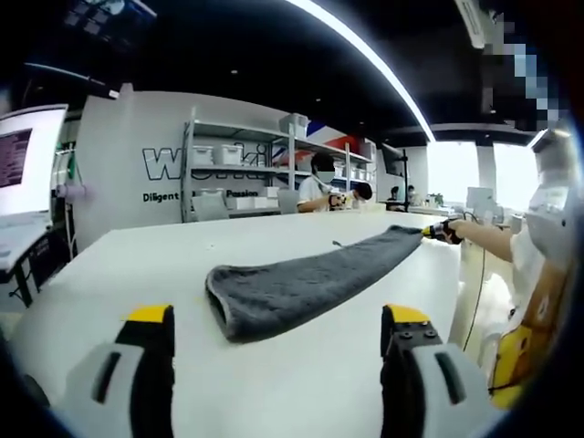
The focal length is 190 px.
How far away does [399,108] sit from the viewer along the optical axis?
3.284 m

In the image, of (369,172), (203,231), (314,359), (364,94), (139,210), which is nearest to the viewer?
(314,359)

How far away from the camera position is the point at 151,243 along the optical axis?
1.949 ft

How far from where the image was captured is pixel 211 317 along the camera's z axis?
0.752 feet

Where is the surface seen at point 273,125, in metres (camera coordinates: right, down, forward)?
(-0.261, -1.762, 3.243)

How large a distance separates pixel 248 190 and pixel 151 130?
1734 mm

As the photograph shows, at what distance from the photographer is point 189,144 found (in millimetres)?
2075

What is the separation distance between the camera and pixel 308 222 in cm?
111.8

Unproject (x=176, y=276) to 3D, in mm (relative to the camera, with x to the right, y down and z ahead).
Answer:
(-234, 119, 345)

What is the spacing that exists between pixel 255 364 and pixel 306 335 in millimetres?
73

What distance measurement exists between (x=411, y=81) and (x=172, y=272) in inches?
158.98

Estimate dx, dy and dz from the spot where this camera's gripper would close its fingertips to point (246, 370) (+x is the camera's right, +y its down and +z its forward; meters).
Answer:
(-0.037, 0.096, 0.018)

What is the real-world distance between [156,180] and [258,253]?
226.5 cm

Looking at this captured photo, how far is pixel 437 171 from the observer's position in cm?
414.1

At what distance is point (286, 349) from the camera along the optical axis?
17.8 centimetres

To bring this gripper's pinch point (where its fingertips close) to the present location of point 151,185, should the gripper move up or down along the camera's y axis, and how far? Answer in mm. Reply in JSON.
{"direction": "up", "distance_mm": 497}

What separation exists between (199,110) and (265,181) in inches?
62.08

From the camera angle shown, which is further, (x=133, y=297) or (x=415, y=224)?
(x=415, y=224)

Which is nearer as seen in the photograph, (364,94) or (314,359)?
(314,359)

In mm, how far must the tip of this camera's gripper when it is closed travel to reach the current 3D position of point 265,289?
154

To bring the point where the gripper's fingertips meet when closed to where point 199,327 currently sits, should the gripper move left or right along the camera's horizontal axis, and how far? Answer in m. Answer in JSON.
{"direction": "left", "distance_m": 0.111}

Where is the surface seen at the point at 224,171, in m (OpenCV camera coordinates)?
(-0.856, -0.669, 2.437)

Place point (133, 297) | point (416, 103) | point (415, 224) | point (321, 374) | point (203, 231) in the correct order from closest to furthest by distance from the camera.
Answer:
point (321, 374), point (133, 297), point (203, 231), point (415, 224), point (416, 103)

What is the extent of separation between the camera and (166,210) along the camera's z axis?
2.137 metres

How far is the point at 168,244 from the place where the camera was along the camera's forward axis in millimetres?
592

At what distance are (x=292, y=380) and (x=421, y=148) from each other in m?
6.359
